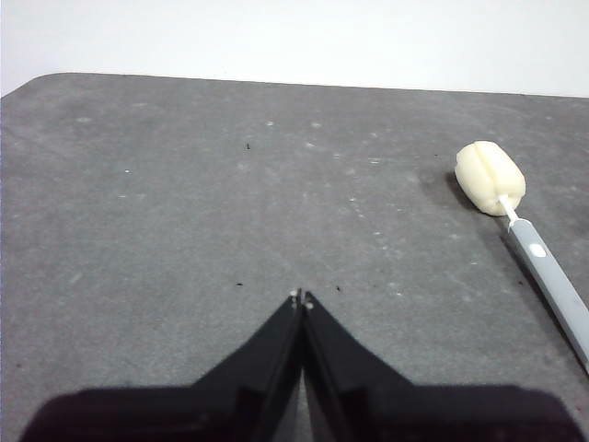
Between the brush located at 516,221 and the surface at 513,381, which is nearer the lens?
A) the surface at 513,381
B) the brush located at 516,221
A) the surface at 513,381
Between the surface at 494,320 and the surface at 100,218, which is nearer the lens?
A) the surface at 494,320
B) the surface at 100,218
A) the surface at 494,320
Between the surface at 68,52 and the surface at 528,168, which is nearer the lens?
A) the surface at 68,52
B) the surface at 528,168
B) the surface at 528,168
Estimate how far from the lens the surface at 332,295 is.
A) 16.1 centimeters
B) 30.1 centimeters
B) 30.1 centimeters
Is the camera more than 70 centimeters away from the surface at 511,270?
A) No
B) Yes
A) No
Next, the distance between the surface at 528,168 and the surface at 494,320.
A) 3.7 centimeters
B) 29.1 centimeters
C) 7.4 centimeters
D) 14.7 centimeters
B) 29.1 centimeters
